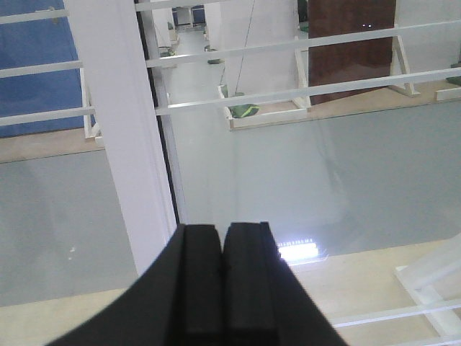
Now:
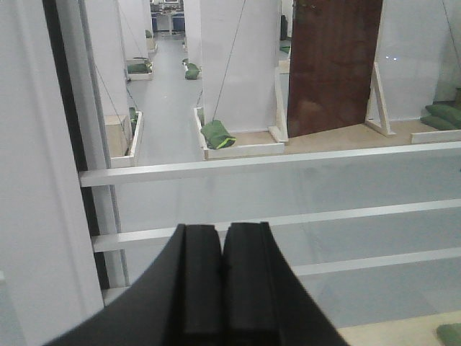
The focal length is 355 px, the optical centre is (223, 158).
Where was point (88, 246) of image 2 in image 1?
[143, 60]
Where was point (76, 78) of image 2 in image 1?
out of view
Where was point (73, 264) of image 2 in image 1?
[134, 74]
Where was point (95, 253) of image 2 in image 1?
[148, 70]
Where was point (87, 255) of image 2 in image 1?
[143, 68]
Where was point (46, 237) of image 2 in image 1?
[115, 50]
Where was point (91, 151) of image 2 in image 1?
out of view
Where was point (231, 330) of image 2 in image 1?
on the gripper
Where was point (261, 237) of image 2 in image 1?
on the gripper
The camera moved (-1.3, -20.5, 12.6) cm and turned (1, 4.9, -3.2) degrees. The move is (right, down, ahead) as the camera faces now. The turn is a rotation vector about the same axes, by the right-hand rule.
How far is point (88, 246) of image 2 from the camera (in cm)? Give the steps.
Same point in image 1: (143, 60)
Lens distortion: small
Without the rotation = (143, 60) rotated by (-1, -4.9, 3.2) degrees = (116, 59)
Disparity in y = 59 - 246 = -187 px
Pixels from centre = 59 - 158 = -99 px
Depth = (focal length * move down - pixels from centre * move ahead) / disparity = (355 * (-20.5) - (-99) * 12.6) / (-187) = (-7277.5 - (-1247.4)) / (-187) = -6030.1 / (-187) = 32.2 cm
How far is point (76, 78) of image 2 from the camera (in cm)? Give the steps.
Same point in image 1: out of view, so can't triangulate
Estimated depth ~ 29.6 cm
